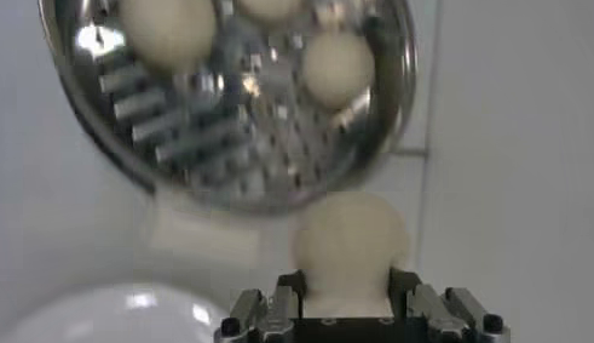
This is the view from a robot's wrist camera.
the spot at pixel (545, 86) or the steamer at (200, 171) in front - the steamer at (200, 171)
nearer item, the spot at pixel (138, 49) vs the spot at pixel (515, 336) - the spot at pixel (138, 49)
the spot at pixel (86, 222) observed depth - 45.1 centimetres
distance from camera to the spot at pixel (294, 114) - 39.9 centimetres
